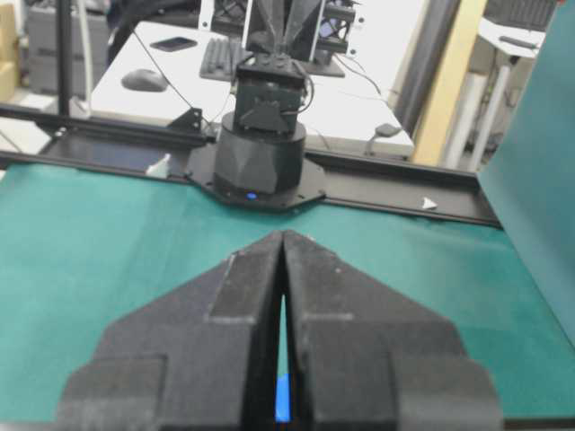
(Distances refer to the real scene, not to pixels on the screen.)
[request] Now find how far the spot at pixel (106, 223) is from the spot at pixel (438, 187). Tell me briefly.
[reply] My estimate is 20.6 inches.
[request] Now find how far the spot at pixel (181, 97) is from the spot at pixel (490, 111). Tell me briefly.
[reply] My estimate is 64.5 inches.
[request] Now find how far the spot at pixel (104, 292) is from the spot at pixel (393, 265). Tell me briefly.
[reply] My estimate is 13.1 inches.
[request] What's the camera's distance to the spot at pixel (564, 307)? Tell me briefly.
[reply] The camera is 25.6 inches from the spot at pixel (564, 307).
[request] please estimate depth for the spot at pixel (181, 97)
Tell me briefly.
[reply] Roughly 43.5 inches.
